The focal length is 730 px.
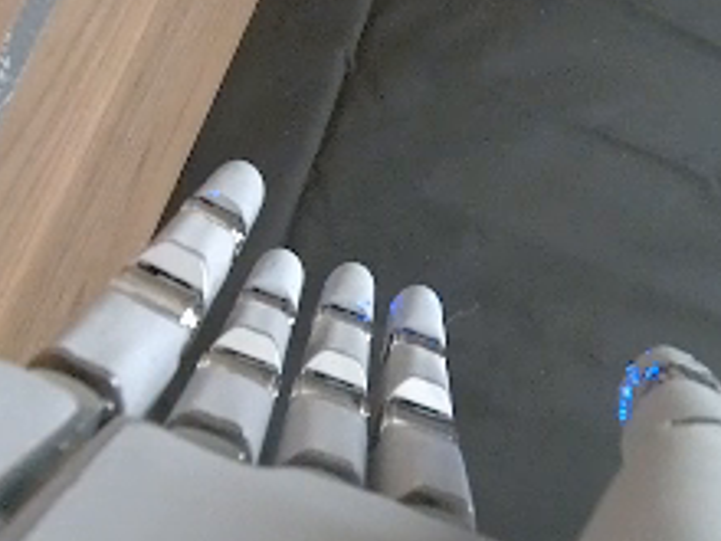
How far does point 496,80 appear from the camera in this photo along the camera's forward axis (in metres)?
0.538

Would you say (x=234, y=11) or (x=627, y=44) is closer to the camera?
(x=234, y=11)

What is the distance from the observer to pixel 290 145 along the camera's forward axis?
52.4 centimetres

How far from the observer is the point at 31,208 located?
12.20 inches

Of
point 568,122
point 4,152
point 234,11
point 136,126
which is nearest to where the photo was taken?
point 4,152

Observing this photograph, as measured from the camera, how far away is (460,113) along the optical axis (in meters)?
0.535

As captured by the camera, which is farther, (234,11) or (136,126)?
(234,11)

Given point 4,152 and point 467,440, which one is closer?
point 4,152

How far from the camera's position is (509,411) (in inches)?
20.56

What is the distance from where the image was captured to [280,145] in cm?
52.4

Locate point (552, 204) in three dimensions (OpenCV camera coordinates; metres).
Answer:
(0.141, -0.044, 0.534)

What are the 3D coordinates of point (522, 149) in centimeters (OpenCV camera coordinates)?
(11.9, -8.1, 53.5)

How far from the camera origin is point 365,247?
0.522 m

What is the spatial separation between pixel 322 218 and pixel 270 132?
6.8 cm

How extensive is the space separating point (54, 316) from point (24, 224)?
83 mm

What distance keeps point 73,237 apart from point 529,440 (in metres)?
0.333

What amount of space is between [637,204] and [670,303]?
0.072 m

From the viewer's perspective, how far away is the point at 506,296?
20.76 inches

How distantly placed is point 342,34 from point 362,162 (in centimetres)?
8.8

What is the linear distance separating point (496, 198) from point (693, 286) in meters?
0.160

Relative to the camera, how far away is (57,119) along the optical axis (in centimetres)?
30.3

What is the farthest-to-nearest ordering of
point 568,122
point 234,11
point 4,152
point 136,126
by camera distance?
1. point 568,122
2. point 234,11
3. point 136,126
4. point 4,152

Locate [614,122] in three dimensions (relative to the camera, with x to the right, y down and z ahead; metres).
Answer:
(0.189, -0.100, 0.541)
